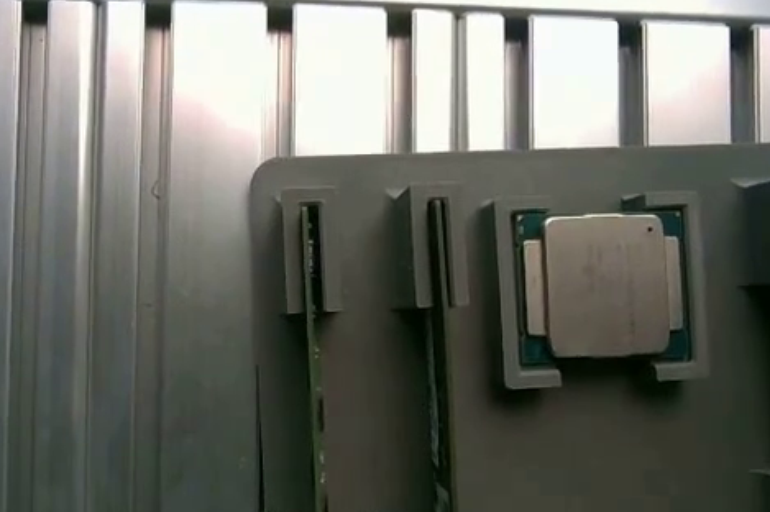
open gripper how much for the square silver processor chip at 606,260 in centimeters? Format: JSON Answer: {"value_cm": 3.8}
